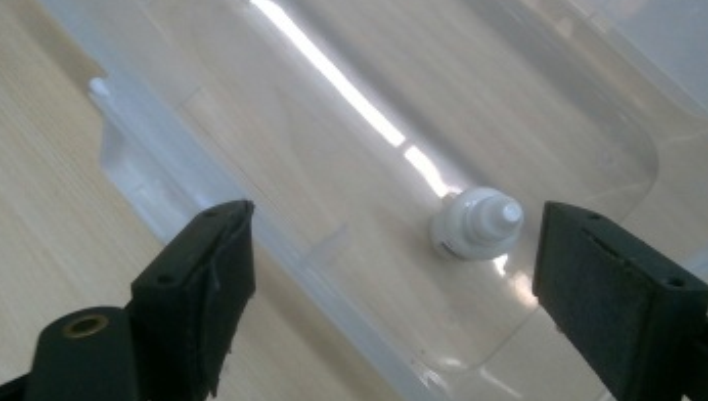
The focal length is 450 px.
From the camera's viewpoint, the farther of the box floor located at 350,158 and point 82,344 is the box floor located at 350,158.
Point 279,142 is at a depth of 24.3 centimeters.
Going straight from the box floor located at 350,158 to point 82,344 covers 19.0 centimeters.
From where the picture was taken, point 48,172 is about 24.2 centimeters away.
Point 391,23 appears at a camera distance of 25.3 centimeters.
